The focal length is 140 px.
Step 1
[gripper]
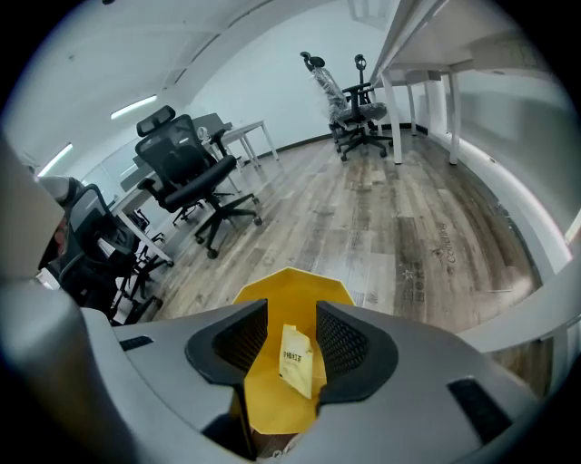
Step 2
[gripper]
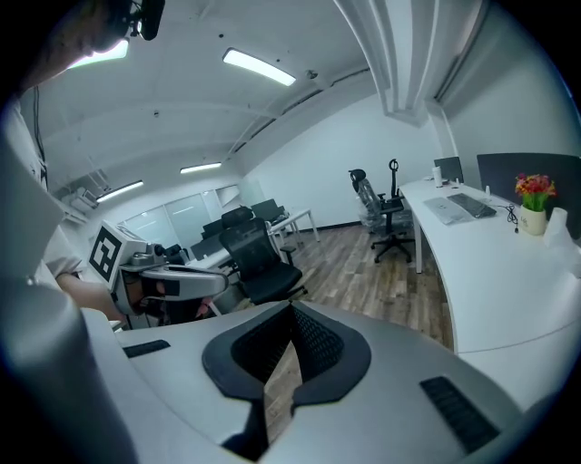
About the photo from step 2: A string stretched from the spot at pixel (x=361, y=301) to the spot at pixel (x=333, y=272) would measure 63.0 cm.
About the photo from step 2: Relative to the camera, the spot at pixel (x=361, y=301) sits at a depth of 112.7 cm.
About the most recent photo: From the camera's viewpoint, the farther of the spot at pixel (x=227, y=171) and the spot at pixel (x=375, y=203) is the spot at pixel (x=227, y=171).
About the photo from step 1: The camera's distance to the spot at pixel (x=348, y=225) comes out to 62.7 cm.
